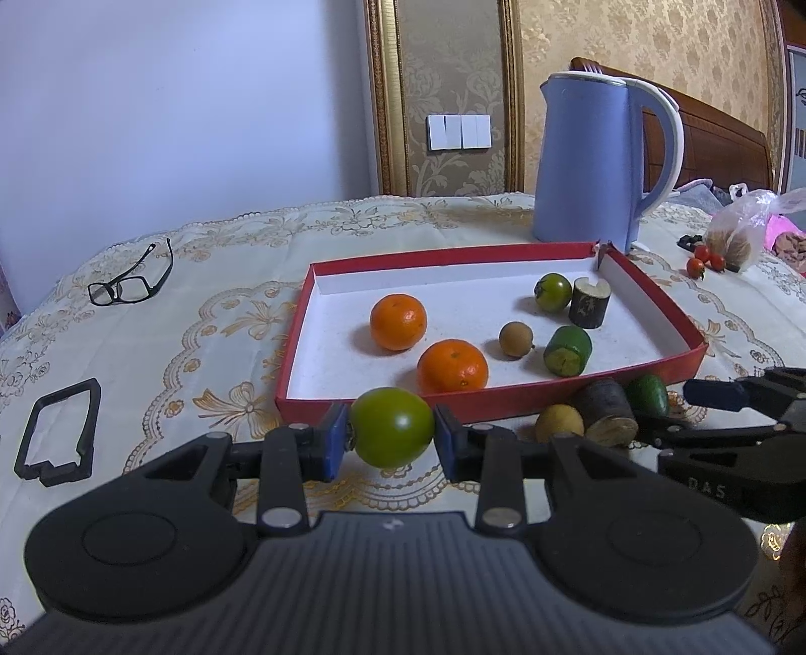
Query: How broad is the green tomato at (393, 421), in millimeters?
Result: 30 mm
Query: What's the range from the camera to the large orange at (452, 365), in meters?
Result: 0.224 m
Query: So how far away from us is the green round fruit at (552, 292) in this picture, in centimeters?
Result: 30.1 cm
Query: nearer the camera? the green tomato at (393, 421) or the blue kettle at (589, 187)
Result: The green tomato
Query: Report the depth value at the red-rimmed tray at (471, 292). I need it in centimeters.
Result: 35.1 cm
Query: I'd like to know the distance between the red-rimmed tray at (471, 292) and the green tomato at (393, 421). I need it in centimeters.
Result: 24.3 cm
